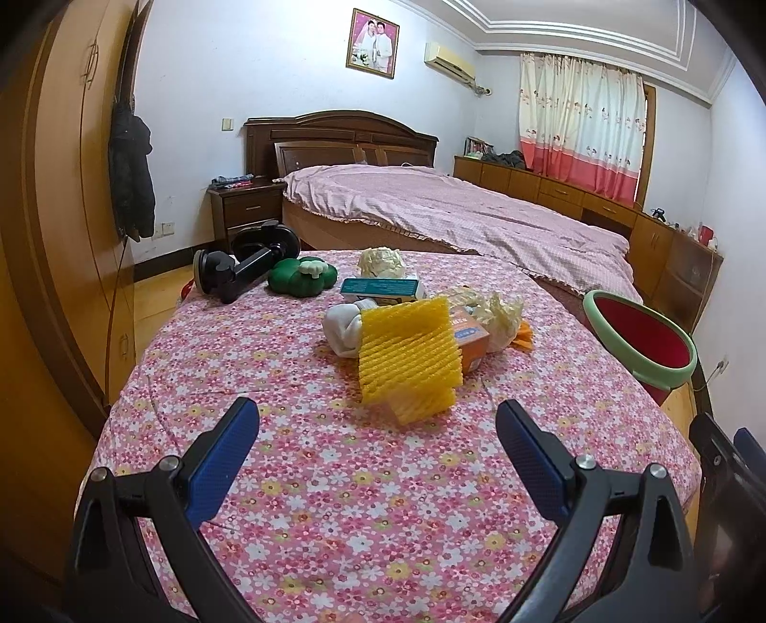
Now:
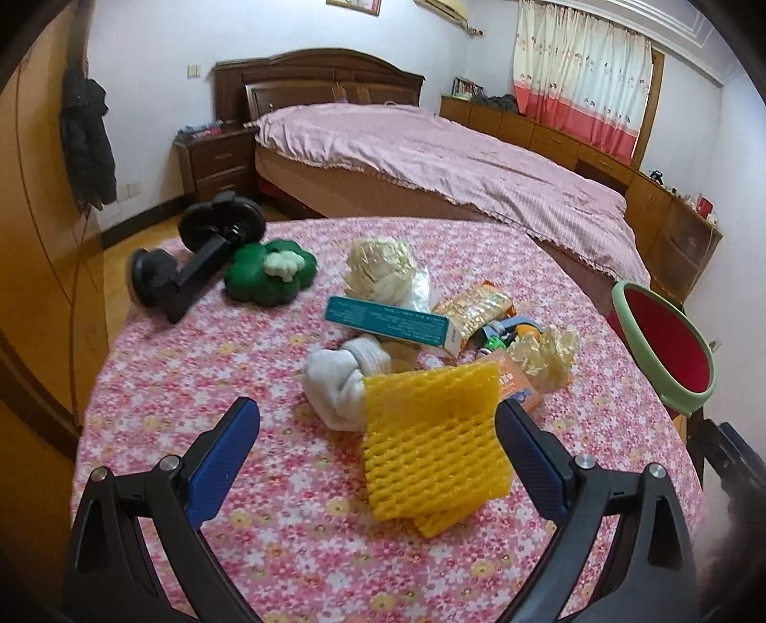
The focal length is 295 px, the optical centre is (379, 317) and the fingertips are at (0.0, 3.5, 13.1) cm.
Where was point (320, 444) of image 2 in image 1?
[330, 368]
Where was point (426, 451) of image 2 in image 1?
[400, 352]
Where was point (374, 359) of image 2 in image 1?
[370, 308]
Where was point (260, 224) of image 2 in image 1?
[296, 245]
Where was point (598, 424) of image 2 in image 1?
[559, 379]
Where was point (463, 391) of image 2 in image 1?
[425, 315]
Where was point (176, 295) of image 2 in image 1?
[231, 282]
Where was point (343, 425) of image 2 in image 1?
[348, 352]
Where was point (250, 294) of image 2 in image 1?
[287, 288]
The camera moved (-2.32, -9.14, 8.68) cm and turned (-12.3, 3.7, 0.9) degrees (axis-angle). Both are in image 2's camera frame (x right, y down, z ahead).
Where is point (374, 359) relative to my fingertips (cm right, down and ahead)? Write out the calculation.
In image 1: (370, 308)
Lens distortion: small
With the camera's turn undone = (370, 308) rotated by (12.3, -3.7, -0.9) degrees = (350, 243)
Disparity in y = 243 − 359 = -116 px
Pixels from centre = 243 − 317 = -74 px
Depth = (focal length × move down − pixels from centre × move ahead) / disparity = (295 × (-9.14) − (-74) × 8.68) / (-116) = (-2696.3 − (-642.32)) / (-116) = -2053.98 / (-116) = 17.7 cm
Right of the camera = (x − centre x) × depth / focal length = (374 − 379) × 17.7 / 295 = -0.3 cm
Down from the camera = (y − centre y) × depth / focal length = (359 − 317) × 17.7 / 295 = 2.5 cm
Offset = (right, down, depth) − fingertips = (-0.3, 2.5, 17.7) − (0.0, 3.5, 13.1) = (-0.3, -1.0, 4.6) cm
Between the fingers? no
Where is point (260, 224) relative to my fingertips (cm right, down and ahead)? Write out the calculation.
In image 1: (296, 245)
Lens distortion: too large to triangulate
Estimated depth ≈ 29.6 cm
Right of the camera ≈ -13.2 cm
Down from the camera ≈ -10.3 cm
Offset = (right, down, depth) − fingertips = (-13.2, -10.3, 29.6) − (0.0, 3.5, 13.1) = (-13.2, -13.8, 16.5) cm
Between the fingers? no
